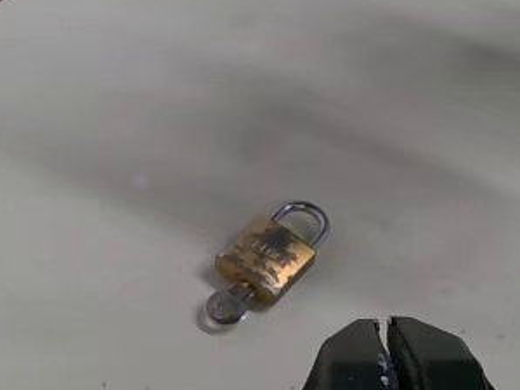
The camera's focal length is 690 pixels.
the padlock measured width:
2.3 cm
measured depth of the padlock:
20.3 cm
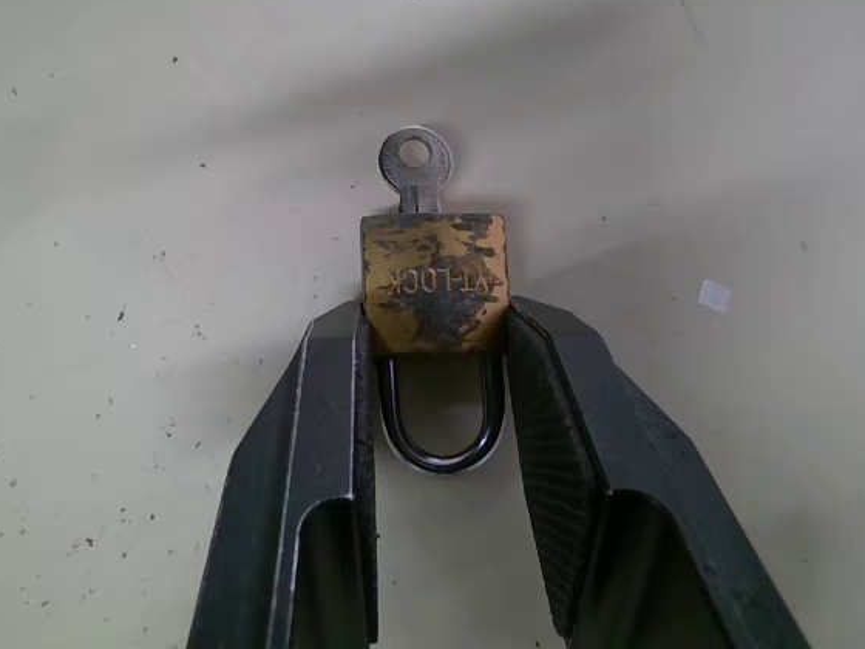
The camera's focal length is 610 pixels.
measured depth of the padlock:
9.7 cm
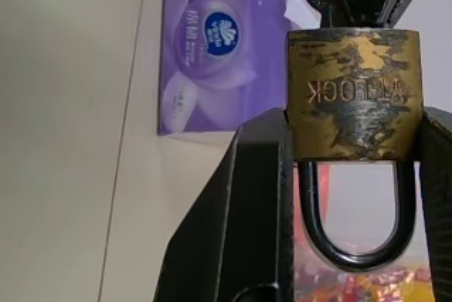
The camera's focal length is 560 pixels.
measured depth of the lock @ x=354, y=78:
9.9 cm
